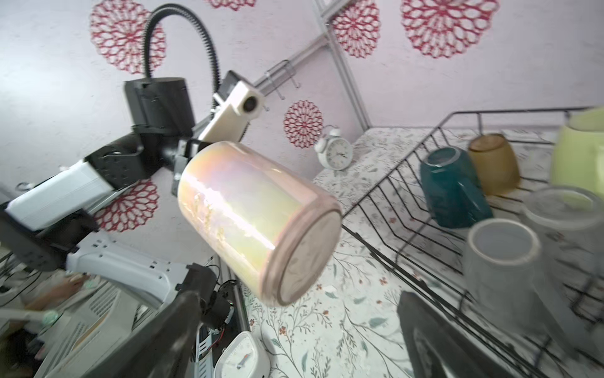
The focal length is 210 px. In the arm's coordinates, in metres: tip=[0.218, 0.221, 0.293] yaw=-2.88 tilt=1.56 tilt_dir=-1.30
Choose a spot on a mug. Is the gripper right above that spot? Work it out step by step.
Mug: at (458, 205)
Where the gripper would land: below the image
Gap right in the image: about 0.165 m
Gap up in the image: about 0.224 m
Image right, in the arm's axes = (cos(yaw), sin(yaw)) = (cos(-2.88), sin(-2.88)) = (-0.966, -0.259)
Image up, in the arm's axes = (-sin(yaw), cos(yaw)) = (0.259, -0.966)
Move = gap right * image right + gap up * image up = 0.165 * (-0.966, -0.259) + 0.224 * (0.259, -0.966) = (-0.101, -0.259) m
Goal = tip + move = (0.218, 0.221) + (-0.101, -0.259) = (0.117, -0.038) m
Length of the move = sqrt((-0.101)^2 + (-0.259)^2) = 0.278 m
Lined up (within 0.02 m)? 0.278 >= 0.02, so no
